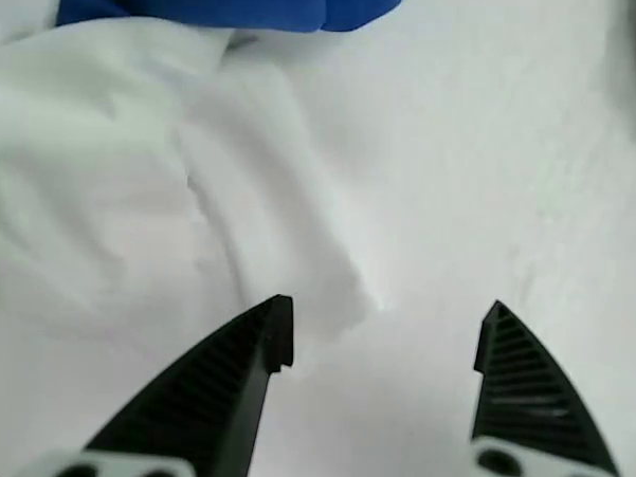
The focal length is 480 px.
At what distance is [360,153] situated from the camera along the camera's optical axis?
185 millimetres

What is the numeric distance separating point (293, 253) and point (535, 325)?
9.8cm

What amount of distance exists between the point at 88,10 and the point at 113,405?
0.540 ft

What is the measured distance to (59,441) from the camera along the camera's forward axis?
22.6 cm

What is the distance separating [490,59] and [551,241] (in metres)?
0.070

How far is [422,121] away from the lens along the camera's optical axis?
0.180m

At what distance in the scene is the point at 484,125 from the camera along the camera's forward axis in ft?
0.580

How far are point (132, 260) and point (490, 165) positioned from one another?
0.140 m

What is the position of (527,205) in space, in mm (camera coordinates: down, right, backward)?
(-12, 78, -179)

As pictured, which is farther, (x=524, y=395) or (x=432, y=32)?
(x=432, y=32)

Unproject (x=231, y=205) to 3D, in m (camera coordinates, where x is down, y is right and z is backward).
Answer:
(-0.013, -0.034, -0.189)

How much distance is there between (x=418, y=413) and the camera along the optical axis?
19.7 centimetres

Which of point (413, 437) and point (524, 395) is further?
point (413, 437)

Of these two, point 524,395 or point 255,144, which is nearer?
point 524,395

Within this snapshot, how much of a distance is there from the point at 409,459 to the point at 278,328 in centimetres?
11.4

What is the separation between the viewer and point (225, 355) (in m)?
0.107

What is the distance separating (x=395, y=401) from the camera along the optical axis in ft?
0.649

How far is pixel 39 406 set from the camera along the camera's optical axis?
0.737ft

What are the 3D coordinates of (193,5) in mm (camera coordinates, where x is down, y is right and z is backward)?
(-72, -39, -150)

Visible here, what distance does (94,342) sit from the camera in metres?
0.214
